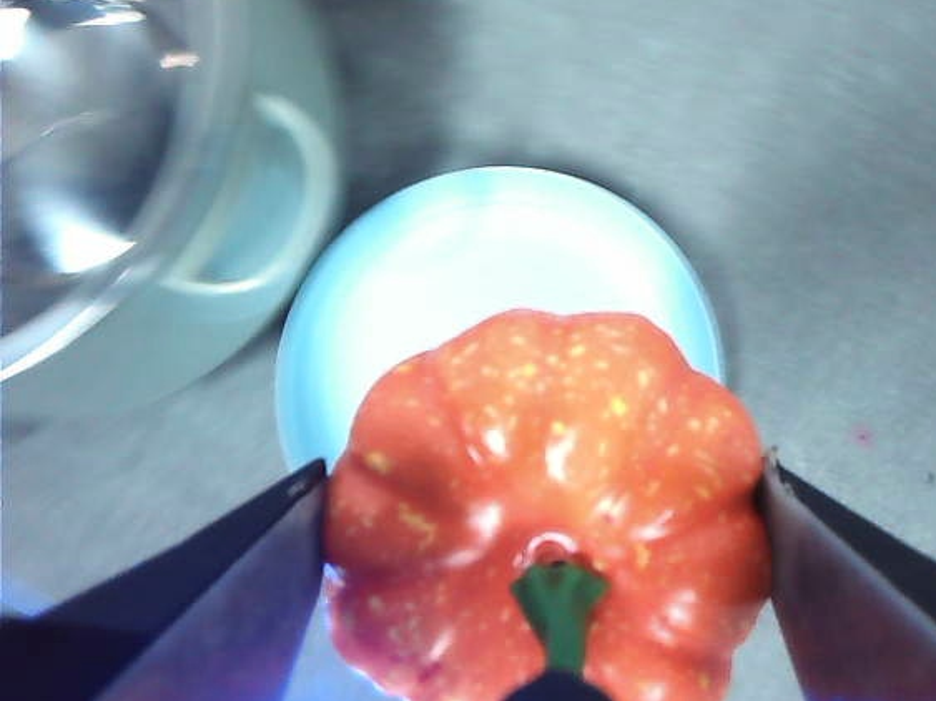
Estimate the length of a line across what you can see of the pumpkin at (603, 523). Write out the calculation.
Actual span ≈ 7.0 cm
Edges: (328, 523), (762, 523)
Apparent span = 762 - 328 = 434 px
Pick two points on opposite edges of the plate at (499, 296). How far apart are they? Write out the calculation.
Actual span ≈ 18.8 cm
Edges: (282, 339), (684, 257)
Apparent span = sqrt((684 - 282)^2 + (339 - 257)^2) = 410 px
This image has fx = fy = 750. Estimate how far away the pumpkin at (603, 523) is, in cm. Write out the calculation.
Distance = focal length * actual span / apparent span = 750 * 7.0 / 434 = 12.1 cm
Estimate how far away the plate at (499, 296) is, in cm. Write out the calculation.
Distance = focal length * actual span / apparent span = 750 * 18.8 / 410 = 34.4 cm
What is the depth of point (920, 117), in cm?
36.7
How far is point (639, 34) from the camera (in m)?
0.37
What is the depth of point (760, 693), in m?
0.36
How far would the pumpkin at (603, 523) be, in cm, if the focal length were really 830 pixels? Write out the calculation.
Distance = focal length * actual span / apparent span = 830 * 7.0 / 434 = 13.4 cm
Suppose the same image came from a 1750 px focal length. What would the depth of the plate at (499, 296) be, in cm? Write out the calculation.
Distance = focal length * actual span / apparent span = 1750 * 18.8 / 410 = 80.2 cm
